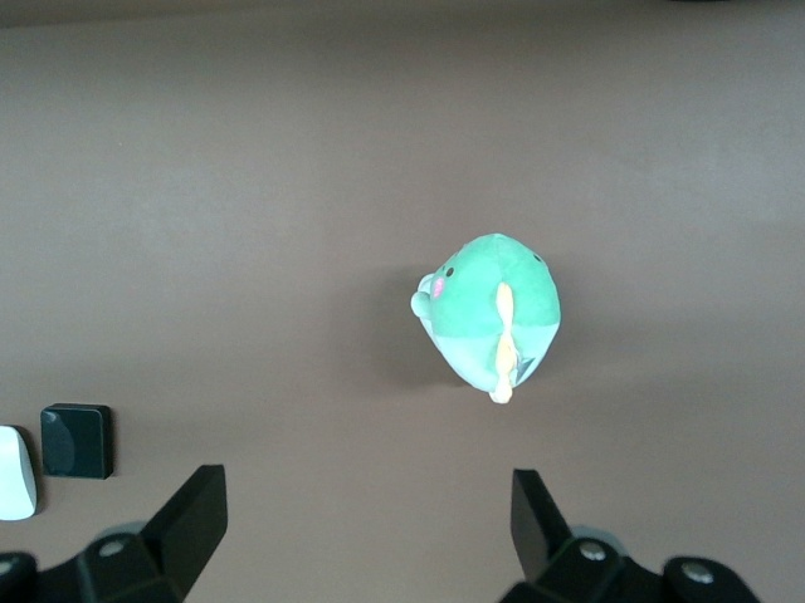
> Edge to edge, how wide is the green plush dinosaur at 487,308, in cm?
10.6 centimeters or so.
